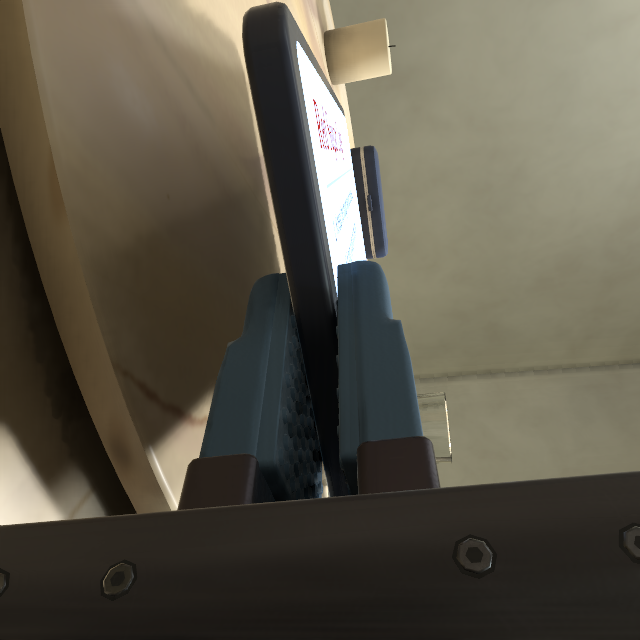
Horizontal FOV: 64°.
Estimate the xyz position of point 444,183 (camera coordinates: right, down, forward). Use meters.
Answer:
(0.528, -0.579, 2.178)

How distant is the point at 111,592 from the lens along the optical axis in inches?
2.46

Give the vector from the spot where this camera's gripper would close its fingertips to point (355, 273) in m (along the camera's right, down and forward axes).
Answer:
(0.005, -0.012, -0.019)

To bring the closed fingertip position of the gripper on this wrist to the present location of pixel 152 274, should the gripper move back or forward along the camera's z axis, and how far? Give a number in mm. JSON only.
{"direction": "forward", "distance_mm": 50}

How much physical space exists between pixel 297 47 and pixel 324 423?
78 mm

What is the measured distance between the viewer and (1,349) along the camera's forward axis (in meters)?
0.154

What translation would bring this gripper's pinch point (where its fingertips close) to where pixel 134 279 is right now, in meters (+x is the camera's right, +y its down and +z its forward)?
(-0.064, -0.015, 0.039)

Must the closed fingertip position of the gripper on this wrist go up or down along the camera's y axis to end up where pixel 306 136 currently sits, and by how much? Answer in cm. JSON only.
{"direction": "up", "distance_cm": 3.7}

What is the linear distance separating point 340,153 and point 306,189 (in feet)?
0.372

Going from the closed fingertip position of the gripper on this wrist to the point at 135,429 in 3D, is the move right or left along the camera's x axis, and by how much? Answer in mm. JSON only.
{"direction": "left", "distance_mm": 62}

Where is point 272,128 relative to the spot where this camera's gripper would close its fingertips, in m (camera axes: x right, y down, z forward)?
(-0.011, -0.038, -0.035)

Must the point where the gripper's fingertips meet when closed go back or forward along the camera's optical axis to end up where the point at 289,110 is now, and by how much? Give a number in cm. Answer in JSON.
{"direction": "back", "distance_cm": 3.6}

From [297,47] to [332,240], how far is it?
0.132ft

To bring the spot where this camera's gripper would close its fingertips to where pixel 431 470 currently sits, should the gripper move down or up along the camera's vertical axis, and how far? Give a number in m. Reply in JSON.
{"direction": "down", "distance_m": 0.020}

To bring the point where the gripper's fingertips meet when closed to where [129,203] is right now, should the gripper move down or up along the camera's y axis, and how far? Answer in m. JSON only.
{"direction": "up", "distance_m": 0.040}

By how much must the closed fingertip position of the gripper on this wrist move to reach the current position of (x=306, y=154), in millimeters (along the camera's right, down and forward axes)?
(-5, -33, -33)

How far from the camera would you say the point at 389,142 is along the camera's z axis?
2062 millimetres

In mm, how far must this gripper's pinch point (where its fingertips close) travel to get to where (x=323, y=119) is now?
58

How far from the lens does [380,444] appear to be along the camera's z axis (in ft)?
0.253

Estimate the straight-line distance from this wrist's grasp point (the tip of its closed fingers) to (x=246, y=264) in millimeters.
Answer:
155
